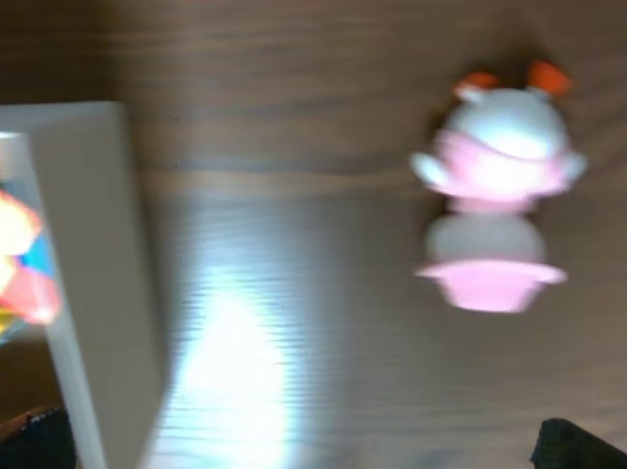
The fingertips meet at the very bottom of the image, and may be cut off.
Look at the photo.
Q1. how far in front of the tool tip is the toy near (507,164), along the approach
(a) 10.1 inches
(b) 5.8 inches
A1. b

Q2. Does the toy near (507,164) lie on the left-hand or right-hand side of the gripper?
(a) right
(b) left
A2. a

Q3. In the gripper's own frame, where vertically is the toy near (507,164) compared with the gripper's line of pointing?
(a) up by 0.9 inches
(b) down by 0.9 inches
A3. a

